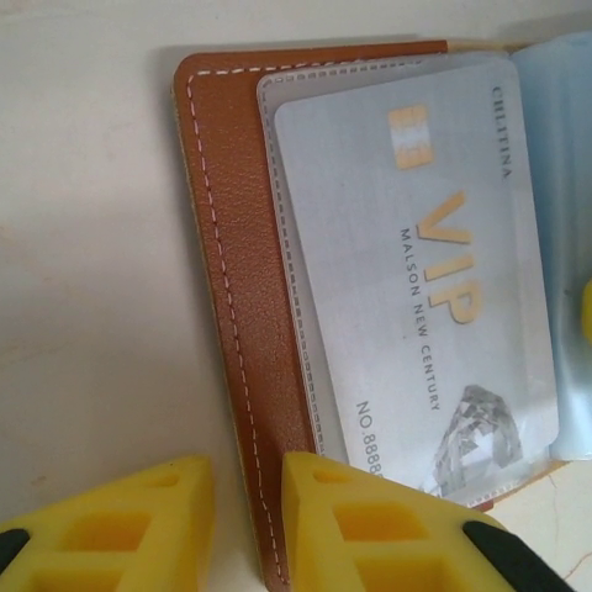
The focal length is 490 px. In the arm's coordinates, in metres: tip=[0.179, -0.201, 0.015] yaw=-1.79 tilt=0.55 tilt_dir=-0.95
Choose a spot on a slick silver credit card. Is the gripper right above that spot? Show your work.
Slick silver credit card: pixel (422, 283)
Going straight down, the gripper lands at: (245, 475)
Error right in the picture ≈ 0.036 m
Error up in the picture ≈ 0.037 m
Picture right, in the arm's axes = (cos(yaw), sin(yaw)) = (cos(-1.79), sin(-1.79)) = (-0.217, -0.976)
Picture up, in the arm's axes = (-sin(yaw), cos(yaw)) = (0.976, -0.217)
Move = error right * picture right + error up * picture up = 0.036 * (-0.217, -0.976) + 0.037 * (0.976, -0.217) = (0.028, -0.043) m
Target = tip + move = (0.179, -0.201) + (0.028, -0.043) = (0.207, -0.244) m
Length of the move = sqrt(0.028^2 + (-0.043)^2) = 0.051 m
Lined up (within 0.02 m)? 0.051 >= 0.02, so no
